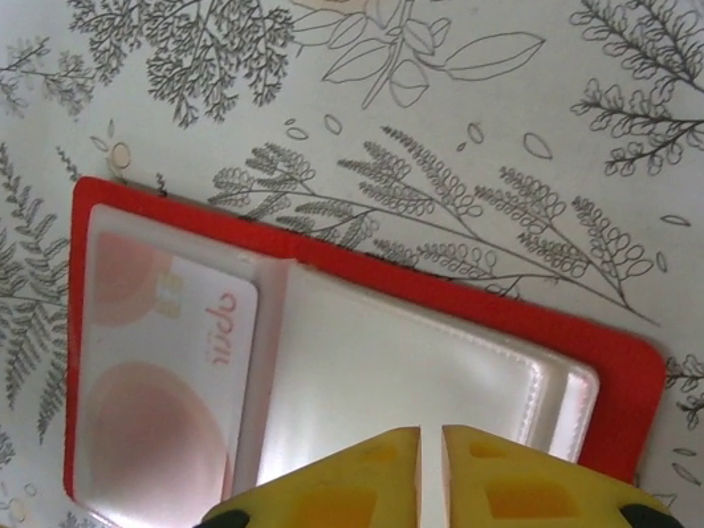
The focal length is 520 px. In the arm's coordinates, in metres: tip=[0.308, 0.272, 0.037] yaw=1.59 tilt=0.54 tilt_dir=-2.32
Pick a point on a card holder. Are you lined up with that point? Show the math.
Card holder: pixel (231, 364)
Going straight down, the gripper lands at: (462, 419)
Gap right in the picture ≈ -0.061 m
Gap up in the picture ≈ 0.006 m
Picture right, in the arm's axes = (cos(yaw), sin(yaw)) = (cos(1.59), sin(1.59)) = (-0.019, 1.000)
Picture up, in the arm's axes = (-sin(yaw), cos(yaw)) = (-1.000, -0.019)
Move = gap right × picture right + gap up × picture up = -0.061 × (-0.019, 1.000) + 0.006 × (-1.000, -0.019) = (-0.005, -0.061) m
Goal = tip + move = (0.308, 0.272) + (-0.005, -0.061) = (0.303, 0.211) m
Distance to move = √((-0.005)² + (-0.061)²) = 0.061 m
Lined up (within 0.02 m)? 0.061 ≥ 0.02, so no
